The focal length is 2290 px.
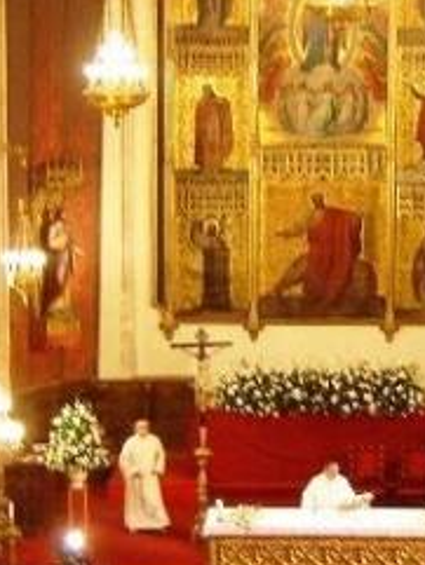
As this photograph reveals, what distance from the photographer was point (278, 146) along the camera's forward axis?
28.3 meters

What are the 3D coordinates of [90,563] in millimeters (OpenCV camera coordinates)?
(-1181, 2732, 22376)

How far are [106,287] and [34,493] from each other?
354 centimetres

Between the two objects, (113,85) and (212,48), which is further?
(212,48)

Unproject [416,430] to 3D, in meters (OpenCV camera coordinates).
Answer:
(2.39, 1.73, 26.72)

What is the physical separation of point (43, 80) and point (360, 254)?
4.65m

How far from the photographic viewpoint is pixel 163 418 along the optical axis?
28.2 metres

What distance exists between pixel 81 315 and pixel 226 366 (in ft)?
6.78

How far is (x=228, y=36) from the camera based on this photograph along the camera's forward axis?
92.2 ft

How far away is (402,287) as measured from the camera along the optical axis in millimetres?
28371

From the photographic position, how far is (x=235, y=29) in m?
28.1

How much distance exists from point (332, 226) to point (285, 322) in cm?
133

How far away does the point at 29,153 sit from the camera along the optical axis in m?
26.5

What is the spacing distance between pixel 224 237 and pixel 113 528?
462cm

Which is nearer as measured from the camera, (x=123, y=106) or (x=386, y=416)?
(x=123, y=106)

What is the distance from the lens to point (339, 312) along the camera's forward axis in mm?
28421

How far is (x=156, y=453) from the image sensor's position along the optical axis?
24980mm

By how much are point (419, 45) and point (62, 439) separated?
6.97 m

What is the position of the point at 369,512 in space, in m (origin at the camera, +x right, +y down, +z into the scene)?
(1.57, 2.30, 22.86)

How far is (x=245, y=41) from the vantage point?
2809 cm

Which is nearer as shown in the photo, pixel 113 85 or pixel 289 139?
pixel 113 85
